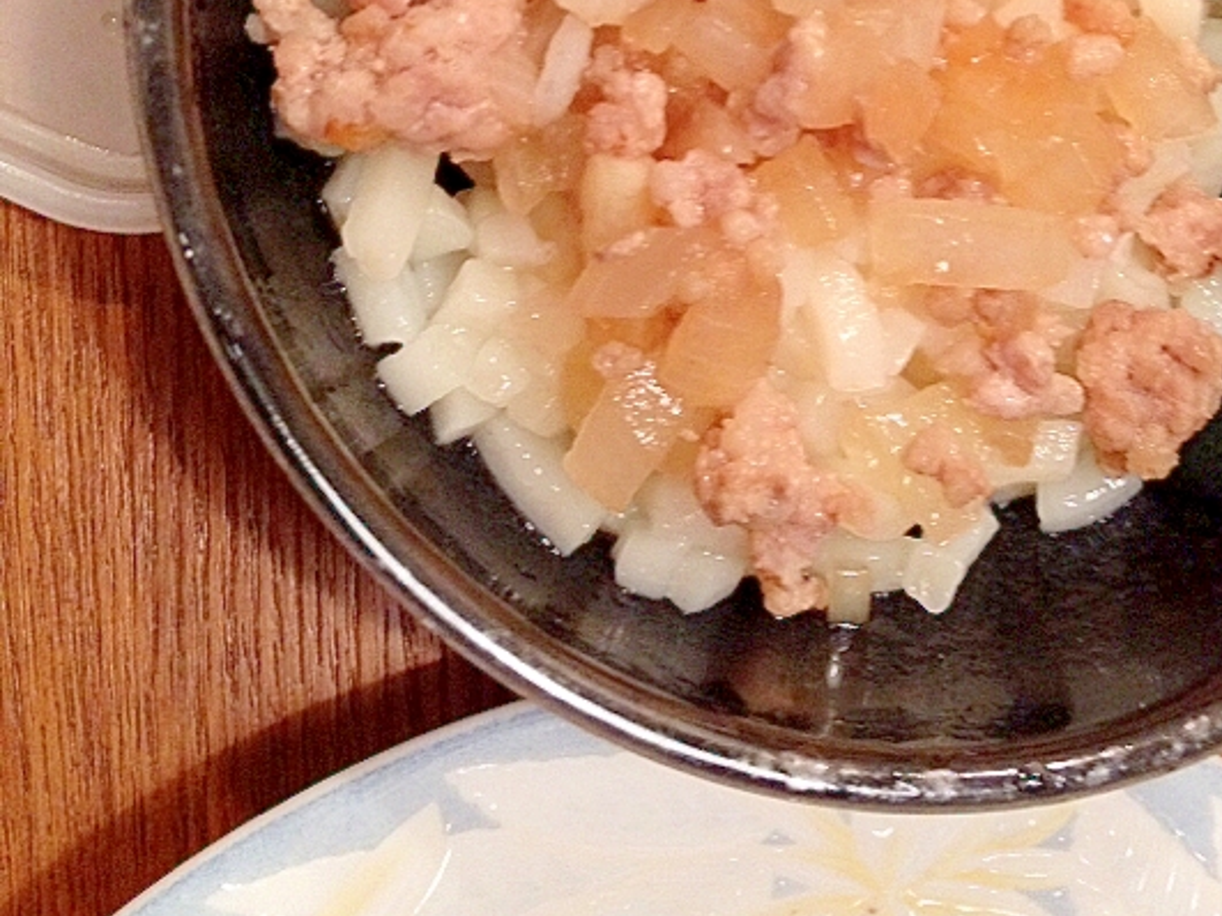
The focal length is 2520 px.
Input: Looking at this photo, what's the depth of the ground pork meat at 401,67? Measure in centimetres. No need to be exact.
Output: 25
